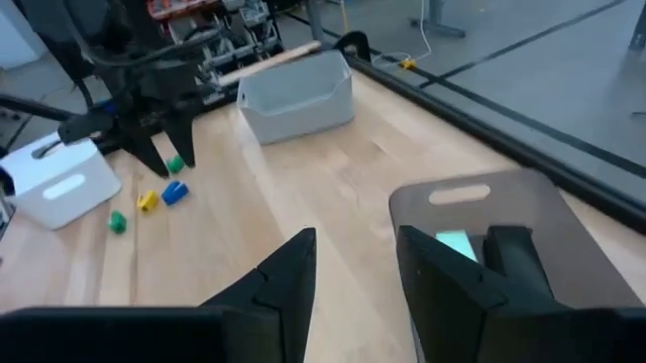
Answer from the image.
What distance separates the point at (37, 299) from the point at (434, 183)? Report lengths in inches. 20.1 inches
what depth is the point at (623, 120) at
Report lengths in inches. 62.5 inches
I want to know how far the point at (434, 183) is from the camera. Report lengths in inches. 12.1 inches
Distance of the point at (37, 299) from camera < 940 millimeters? yes
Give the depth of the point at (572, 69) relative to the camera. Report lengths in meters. 2.029 meters
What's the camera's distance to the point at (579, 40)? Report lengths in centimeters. 227.5 centimeters
